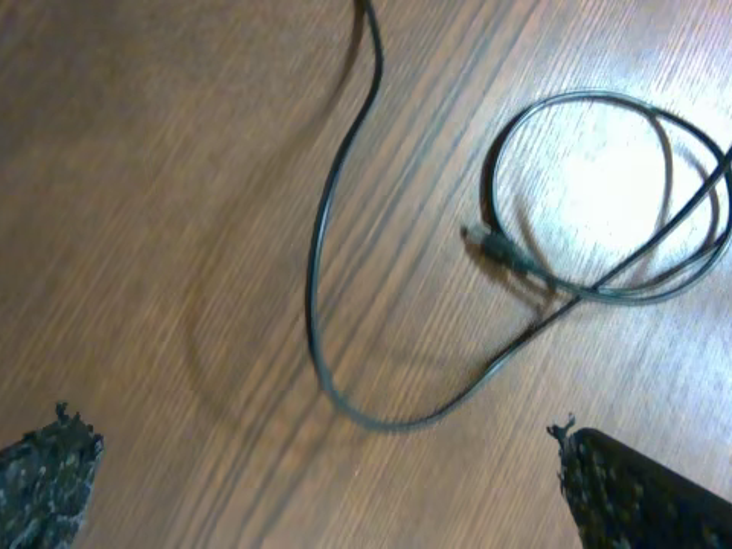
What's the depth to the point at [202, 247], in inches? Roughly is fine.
~7 in
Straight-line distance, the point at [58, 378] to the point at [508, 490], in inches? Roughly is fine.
~7 in
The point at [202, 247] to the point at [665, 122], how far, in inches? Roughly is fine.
~8 in
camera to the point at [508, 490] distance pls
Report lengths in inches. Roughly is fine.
~8 in
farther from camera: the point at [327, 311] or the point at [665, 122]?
The point at [665, 122]
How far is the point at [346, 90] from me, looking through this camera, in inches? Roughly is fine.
~8 in
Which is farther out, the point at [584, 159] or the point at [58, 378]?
The point at [584, 159]
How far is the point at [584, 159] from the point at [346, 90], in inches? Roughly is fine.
~4 in
